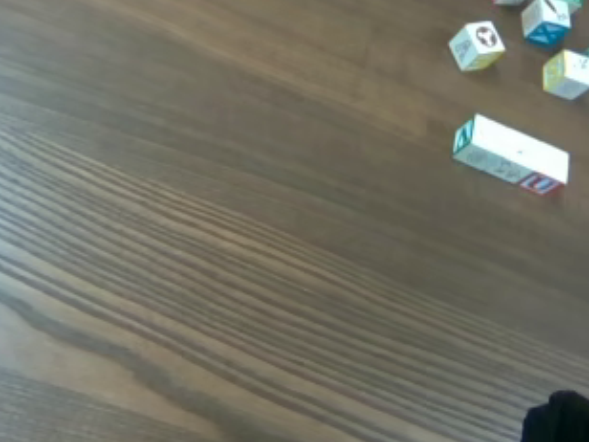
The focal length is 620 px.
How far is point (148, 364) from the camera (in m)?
0.40
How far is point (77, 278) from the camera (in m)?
0.41
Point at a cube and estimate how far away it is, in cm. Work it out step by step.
Pixel: (492, 148)
Edges: (456, 132), (566, 180)
Apparent span = sqrt((566 - 456)^2 + (180 - 132)^2) = 120 px
True span: about 9.7 cm
Distance = focal length * true span / apparent span = 620 * 9.7 / 120 = 50.1 cm
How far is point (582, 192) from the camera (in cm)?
53.8
